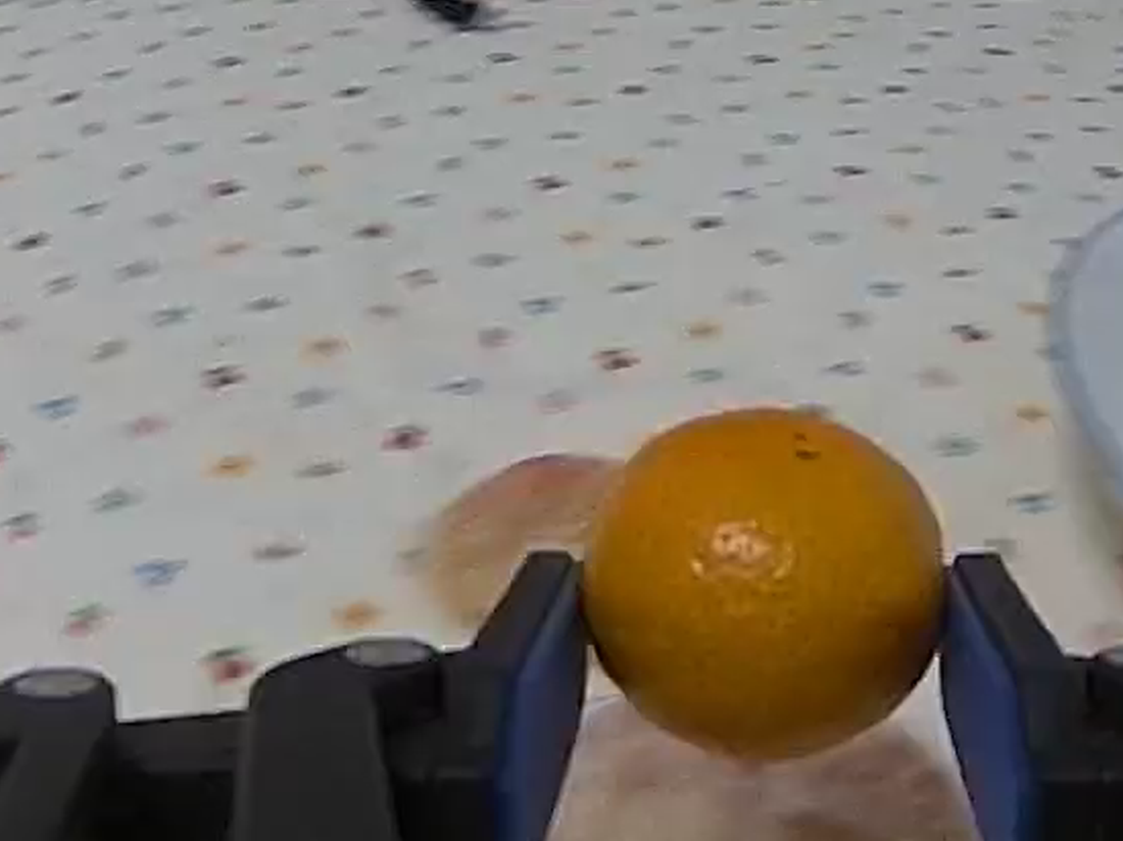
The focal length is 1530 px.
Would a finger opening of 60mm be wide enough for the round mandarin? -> yes
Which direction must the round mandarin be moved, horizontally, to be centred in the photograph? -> left
